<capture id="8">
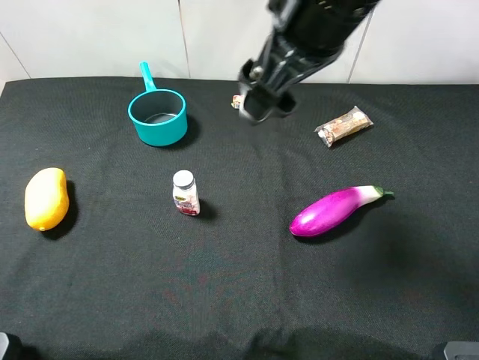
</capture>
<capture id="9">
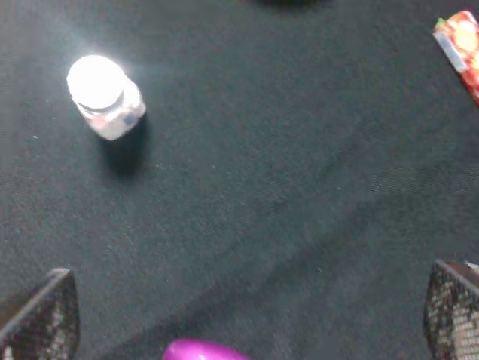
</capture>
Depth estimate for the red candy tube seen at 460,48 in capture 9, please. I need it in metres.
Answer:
0.390 meters
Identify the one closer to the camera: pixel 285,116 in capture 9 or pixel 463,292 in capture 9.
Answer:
pixel 463,292 in capture 9
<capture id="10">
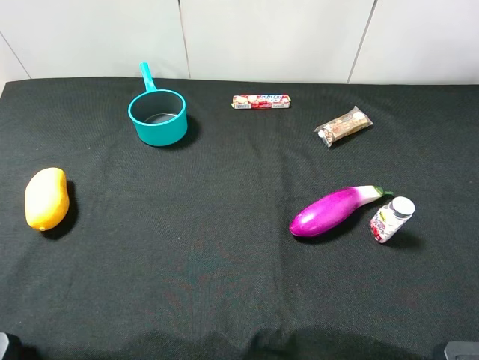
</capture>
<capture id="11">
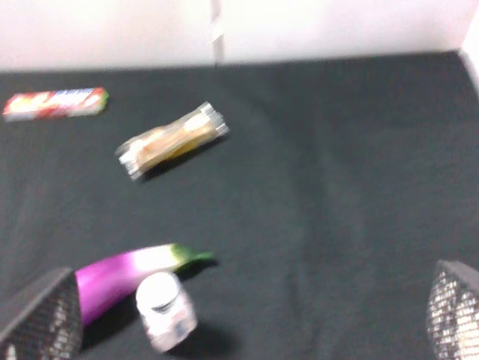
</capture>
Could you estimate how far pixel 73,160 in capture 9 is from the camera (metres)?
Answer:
0.348 meters
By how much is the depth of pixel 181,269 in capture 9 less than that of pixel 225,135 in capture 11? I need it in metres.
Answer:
0.250 meters
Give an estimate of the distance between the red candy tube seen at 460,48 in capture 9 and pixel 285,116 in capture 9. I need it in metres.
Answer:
0.162 meters
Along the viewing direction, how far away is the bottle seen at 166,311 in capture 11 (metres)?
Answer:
0.372 meters
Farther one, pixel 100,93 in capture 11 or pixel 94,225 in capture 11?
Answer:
pixel 100,93 in capture 11
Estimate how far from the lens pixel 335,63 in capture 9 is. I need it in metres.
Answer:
0.381 meters
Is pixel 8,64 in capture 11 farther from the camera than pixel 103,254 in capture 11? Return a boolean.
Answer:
true
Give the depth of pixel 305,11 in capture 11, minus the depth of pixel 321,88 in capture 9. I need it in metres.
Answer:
0.267 meters
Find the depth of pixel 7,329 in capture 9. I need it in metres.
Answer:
0.085 meters
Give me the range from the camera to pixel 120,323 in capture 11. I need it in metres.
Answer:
0.443 meters
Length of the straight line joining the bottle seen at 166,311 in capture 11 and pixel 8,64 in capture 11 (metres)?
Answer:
0.518 meters
